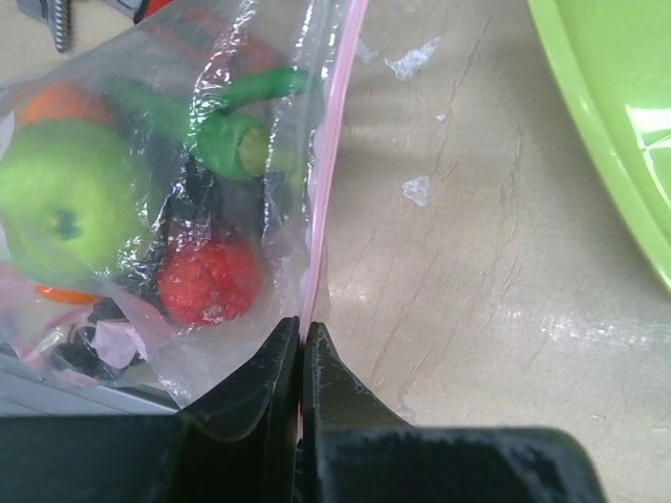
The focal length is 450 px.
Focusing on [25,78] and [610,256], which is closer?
[610,256]

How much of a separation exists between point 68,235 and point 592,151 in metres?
0.22

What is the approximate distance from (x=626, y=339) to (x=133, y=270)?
0.26 m

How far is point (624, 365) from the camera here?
25.0 cm

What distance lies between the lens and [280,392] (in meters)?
0.09

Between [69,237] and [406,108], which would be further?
[406,108]

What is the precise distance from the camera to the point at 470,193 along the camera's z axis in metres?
0.26

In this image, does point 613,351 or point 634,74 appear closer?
point 634,74

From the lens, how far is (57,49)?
12.41 inches

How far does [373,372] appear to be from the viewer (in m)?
0.30

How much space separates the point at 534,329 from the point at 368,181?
12.9 centimetres

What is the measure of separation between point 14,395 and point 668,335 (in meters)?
0.51

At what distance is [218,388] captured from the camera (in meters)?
0.09

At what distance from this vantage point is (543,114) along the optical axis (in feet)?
0.78

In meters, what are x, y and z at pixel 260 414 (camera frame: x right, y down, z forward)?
(-0.012, 0.027, 0.073)

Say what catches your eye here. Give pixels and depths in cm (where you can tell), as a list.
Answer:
- bag [192, 351]
- green ball [61, 199]: 20.2 cm
- green pod [234, 141]

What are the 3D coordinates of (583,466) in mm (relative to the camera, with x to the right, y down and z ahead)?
(17, 15, 32)

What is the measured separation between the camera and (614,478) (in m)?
0.26
